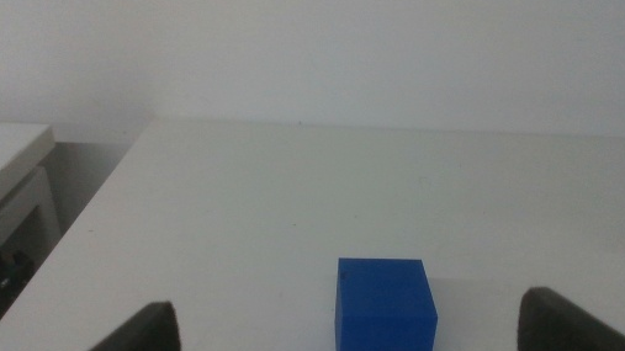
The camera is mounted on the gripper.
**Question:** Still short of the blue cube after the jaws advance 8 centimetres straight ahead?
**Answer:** Yes.

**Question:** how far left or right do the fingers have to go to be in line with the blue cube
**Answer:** Looks like 2.2 centimetres to the right.

